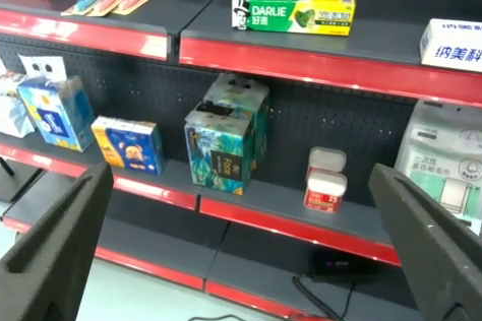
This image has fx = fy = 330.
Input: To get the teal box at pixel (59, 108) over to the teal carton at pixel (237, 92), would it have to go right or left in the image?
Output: Right
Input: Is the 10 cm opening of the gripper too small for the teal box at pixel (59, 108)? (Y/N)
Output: Y
